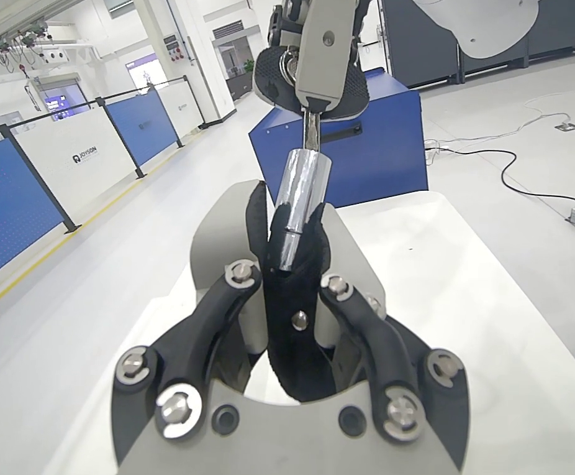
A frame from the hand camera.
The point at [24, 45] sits 15.9 ft from the camera.
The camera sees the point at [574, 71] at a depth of 8.9 ft.
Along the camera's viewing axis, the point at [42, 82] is 17.0 ft out.
